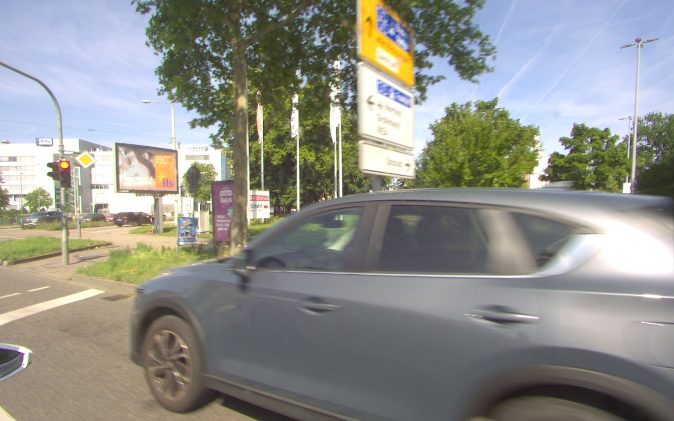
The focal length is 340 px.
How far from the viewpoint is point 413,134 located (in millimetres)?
6986

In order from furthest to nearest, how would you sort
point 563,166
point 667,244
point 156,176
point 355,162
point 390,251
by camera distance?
point 355,162
point 563,166
point 156,176
point 390,251
point 667,244

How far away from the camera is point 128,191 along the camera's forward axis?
20532 mm

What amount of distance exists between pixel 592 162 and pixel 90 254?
1353 inches

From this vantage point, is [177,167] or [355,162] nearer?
[177,167]

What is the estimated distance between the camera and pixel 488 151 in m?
11.4

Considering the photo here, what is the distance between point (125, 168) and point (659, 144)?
104598 mm

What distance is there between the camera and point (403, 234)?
7.16 ft

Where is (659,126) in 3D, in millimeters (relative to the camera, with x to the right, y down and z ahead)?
(71490, -19424, 76622)

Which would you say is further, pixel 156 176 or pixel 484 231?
pixel 156 176

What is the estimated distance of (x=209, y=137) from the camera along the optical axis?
27.4ft

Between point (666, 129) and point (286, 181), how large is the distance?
3371 inches

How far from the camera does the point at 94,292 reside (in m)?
7.18

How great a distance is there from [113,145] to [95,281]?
15.5 metres

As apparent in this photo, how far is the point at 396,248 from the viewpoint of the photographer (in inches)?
85.8

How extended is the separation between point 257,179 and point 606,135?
40.4 metres

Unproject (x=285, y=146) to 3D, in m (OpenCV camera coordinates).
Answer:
(-6.72, -8.80, 44.89)

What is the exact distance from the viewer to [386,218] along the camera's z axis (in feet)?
6.86

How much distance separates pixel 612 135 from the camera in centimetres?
2816

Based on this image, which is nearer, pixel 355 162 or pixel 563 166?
pixel 563 166

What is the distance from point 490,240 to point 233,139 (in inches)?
281

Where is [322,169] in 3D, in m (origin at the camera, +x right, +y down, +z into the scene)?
(-2.01, -6.01, 45.12)

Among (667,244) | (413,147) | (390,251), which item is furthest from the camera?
(413,147)
